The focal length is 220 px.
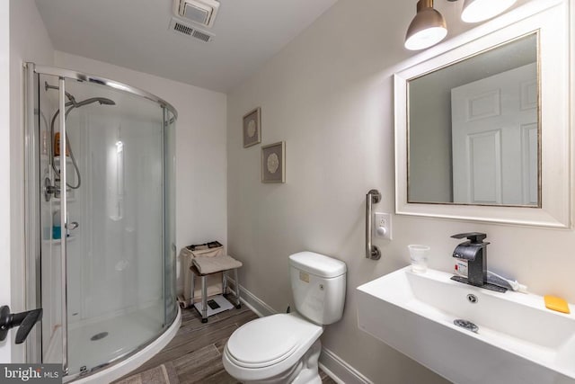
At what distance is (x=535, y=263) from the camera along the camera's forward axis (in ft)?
2.59

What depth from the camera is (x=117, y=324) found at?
1793 mm

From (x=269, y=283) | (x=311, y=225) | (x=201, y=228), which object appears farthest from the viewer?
(x=201, y=228)

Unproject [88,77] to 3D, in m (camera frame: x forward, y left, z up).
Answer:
(1.45, 1.29, 0.74)

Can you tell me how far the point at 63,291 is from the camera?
4.57 feet

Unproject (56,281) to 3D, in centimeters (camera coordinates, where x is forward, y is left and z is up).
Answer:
(142, 147, -57)

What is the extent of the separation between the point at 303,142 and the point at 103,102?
1.59 meters

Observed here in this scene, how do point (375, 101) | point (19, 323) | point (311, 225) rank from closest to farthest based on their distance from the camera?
point (19, 323) < point (375, 101) < point (311, 225)

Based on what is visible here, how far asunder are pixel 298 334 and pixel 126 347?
1.30 meters

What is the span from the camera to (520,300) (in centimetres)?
74

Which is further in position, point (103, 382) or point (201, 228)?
point (201, 228)

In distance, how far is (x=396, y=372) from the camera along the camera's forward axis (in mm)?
1146

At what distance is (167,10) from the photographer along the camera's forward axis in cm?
151

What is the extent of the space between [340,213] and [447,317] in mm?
719

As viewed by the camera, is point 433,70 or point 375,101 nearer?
point 433,70

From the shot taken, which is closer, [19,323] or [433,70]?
[19,323]

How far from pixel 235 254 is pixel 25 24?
2.34m

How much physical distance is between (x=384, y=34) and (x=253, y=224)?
1856mm

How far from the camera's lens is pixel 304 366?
4.51ft

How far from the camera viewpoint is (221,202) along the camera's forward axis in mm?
2826

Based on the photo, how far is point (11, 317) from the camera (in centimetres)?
56

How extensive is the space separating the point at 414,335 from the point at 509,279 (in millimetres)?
456

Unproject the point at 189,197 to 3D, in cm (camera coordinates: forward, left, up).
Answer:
(261, 114, -6)
